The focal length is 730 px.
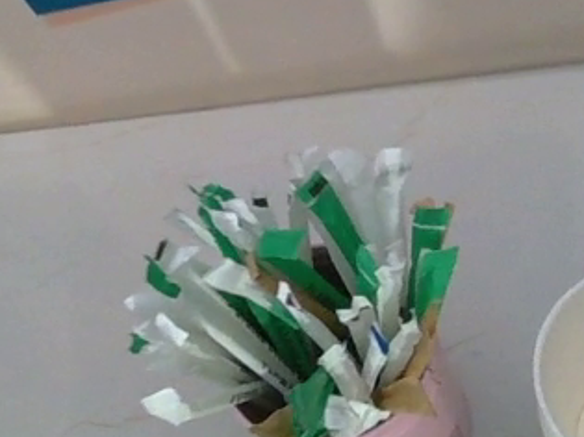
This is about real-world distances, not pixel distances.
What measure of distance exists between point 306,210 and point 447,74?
0.34m

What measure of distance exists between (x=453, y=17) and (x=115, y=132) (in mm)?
325

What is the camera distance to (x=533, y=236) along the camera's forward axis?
50.5cm

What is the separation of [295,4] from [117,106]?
22.9 centimetres

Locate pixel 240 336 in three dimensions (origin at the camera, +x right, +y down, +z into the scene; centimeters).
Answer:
(-2.3, 5.1, 31.8)

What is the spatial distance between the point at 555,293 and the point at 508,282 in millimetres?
30

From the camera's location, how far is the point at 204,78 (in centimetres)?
65.3

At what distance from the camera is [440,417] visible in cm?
36.4

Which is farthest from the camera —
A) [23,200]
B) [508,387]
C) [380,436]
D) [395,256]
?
[23,200]

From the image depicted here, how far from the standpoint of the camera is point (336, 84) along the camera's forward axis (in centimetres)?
64.0

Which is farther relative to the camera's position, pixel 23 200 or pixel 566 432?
pixel 23 200

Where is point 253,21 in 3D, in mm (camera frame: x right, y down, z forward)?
(-32, -159, 586)

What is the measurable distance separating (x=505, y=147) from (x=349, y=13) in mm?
156

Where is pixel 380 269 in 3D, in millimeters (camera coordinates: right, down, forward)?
(31, 18, 263)

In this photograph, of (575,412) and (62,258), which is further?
(62,258)

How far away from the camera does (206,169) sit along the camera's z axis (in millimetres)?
628

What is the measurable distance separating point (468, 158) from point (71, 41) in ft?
1.16

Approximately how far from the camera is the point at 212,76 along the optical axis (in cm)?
64.9

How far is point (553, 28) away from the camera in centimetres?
55.5

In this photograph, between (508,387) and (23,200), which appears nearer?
(508,387)

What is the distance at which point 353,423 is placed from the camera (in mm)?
267

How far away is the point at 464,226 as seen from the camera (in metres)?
0.53

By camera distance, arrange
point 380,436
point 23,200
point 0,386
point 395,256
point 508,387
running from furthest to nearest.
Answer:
point 23,200, point 0,386, point 508,387, point 380,436, point 395,256
